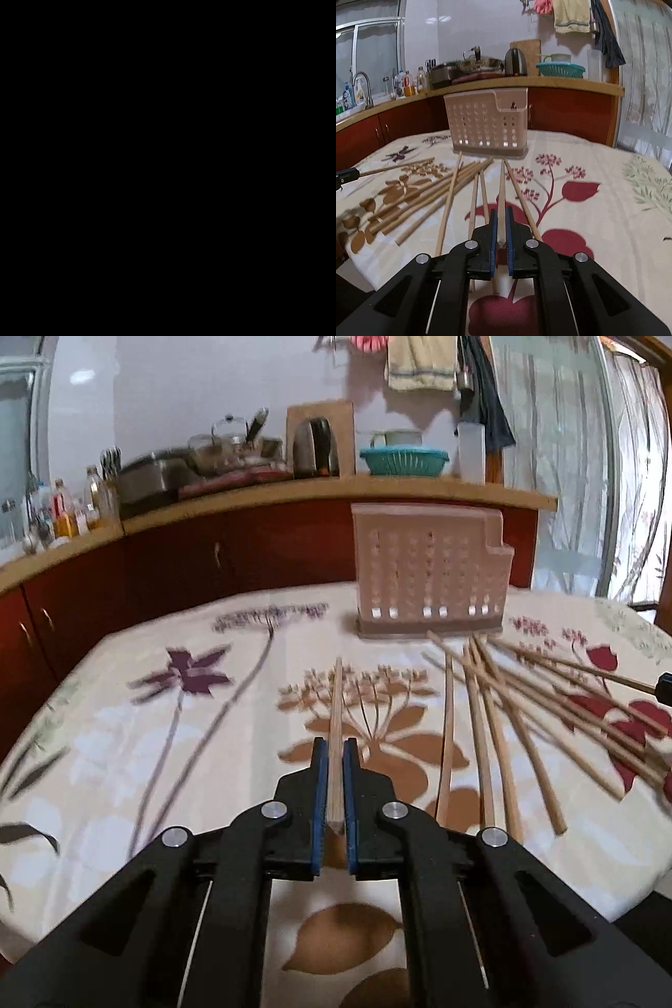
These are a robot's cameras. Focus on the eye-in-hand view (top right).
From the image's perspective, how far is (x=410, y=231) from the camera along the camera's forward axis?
16.9cm

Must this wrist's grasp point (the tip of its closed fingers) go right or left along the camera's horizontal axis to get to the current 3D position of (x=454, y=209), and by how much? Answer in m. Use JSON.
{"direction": "left", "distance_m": 0.068}

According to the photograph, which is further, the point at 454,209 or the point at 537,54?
the point at 537,54

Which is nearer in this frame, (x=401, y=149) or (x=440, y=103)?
(x=401, y=149)

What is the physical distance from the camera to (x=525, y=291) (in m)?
0.11

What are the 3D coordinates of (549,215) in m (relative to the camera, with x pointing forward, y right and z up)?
(0.193, 0.060, -0.061)

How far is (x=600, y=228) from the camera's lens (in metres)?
0.16

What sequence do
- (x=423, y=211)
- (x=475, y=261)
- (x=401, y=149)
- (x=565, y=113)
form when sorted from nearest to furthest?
(x=475, y=261)
(x=423, y=211)
(x=401, y=149)
(x=565, y=113)

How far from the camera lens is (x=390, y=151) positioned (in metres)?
0.47

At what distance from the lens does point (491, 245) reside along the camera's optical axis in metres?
0.07

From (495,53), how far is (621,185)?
4.471ft

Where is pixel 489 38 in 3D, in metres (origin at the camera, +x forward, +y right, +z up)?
(1.041, -0.116, 1.130)

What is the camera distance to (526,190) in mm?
243

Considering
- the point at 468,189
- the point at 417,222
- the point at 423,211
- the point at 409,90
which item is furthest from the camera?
the point at 409,90

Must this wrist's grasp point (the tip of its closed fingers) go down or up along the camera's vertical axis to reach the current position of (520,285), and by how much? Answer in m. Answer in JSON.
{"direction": "down", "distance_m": 0.066}

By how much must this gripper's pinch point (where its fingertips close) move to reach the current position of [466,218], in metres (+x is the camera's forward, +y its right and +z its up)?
(0.067, -0.047, -0.024)

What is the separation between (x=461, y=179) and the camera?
0.891 ft

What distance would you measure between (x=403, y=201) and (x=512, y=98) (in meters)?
0.30

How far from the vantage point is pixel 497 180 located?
10.73 inches

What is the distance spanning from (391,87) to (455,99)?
1.39 metres

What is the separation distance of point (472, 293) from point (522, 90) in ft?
1.13

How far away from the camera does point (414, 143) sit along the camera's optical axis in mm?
502

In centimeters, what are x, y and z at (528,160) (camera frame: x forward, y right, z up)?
(33.0, 5.1, 1.6)

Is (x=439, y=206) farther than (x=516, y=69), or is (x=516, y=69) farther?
(x=516, y=69)

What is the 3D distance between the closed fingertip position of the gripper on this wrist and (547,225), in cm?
8.1

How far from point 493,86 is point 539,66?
0.39 metres

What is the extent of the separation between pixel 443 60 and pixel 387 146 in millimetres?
1407
